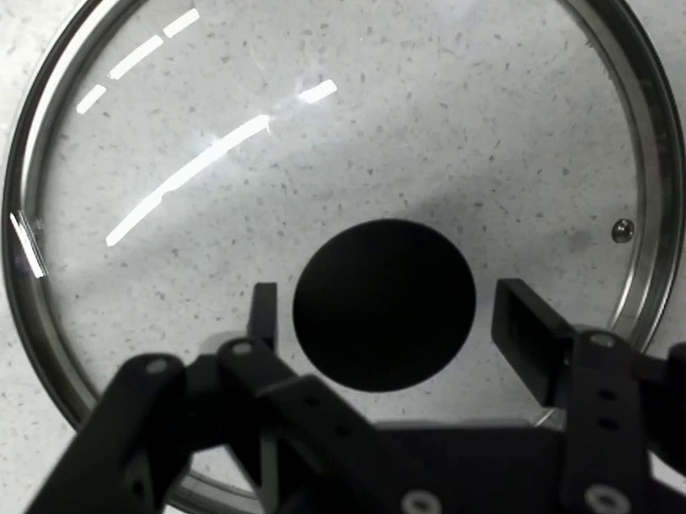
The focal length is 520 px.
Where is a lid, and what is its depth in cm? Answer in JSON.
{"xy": [240, 127], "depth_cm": 21.0}
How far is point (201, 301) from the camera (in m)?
0.23
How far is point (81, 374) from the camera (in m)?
0.23
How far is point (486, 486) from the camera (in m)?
0.08
